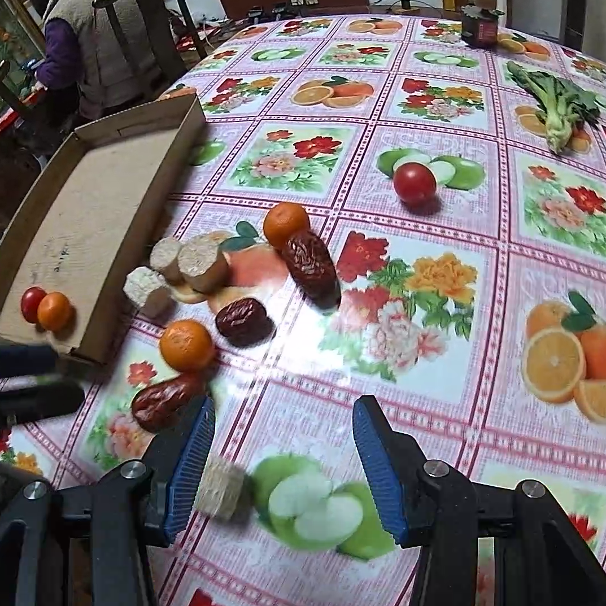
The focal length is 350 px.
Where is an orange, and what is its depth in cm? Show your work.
Pixel: (186, 343)
Edge pixels: (176, 321), (196, 370)
Size in pixels = sqrt((196 - 176)**2 + (370 - 321)**2) = 53 px
Actual size ~ 3.2 cm
Depth = focal length * actual size / size in pixels = 350 * 3.2 / 53 = 21.1 cm
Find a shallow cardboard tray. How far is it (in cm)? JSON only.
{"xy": [88, 216], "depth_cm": 32.0}
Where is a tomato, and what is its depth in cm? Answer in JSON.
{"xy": [32, 297], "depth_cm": 25.3}
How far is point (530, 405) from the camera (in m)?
0.15
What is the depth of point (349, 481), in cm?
16.1
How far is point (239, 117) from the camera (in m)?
0.34
